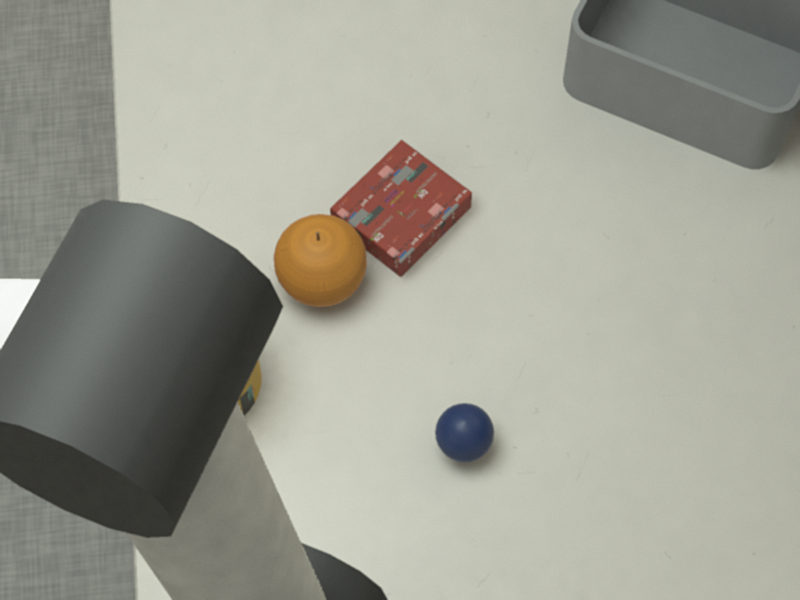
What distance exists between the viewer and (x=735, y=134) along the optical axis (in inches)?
51.38

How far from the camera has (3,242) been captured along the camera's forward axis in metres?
2.172

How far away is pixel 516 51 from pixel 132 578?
0.888 meters

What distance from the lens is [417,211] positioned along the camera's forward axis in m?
1.290

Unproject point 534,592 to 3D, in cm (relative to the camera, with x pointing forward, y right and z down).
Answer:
(117.9, 9.5, 20.6)

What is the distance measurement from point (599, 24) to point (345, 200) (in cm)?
27.8

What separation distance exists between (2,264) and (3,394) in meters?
1.584

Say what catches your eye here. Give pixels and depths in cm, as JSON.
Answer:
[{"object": "box", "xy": [403, 207], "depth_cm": 129.2}]

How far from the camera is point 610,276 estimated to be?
1.292 metres

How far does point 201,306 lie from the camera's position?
2.087ft

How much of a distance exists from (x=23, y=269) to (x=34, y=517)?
1.113 feet

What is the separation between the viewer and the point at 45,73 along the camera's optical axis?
229.1 cm

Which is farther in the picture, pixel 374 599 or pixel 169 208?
pixel 169 208

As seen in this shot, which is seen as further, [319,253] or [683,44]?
[683,44]

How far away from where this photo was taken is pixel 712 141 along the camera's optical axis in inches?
52.24

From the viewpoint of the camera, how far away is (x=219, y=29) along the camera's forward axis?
1.399 meters

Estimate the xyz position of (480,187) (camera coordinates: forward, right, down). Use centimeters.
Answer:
(132.9, 6.4, -8.9)

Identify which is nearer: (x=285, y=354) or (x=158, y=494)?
(x=158, y=494)
